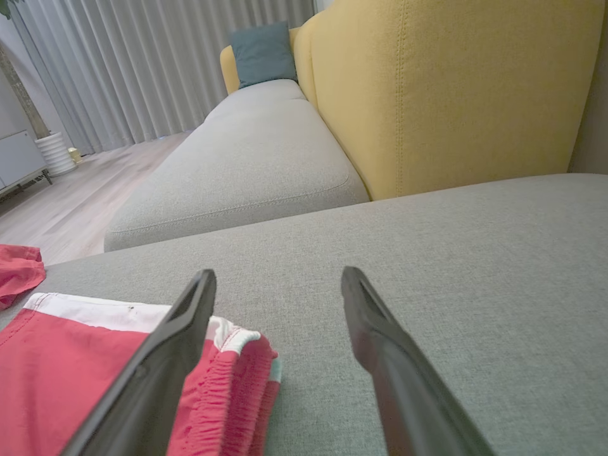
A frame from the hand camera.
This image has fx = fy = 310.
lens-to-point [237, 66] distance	2.55 m
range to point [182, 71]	3.36 m
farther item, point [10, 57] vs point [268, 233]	point [10, 57]
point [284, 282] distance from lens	0.28 m
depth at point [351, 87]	0.67 m
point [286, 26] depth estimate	2.56 m
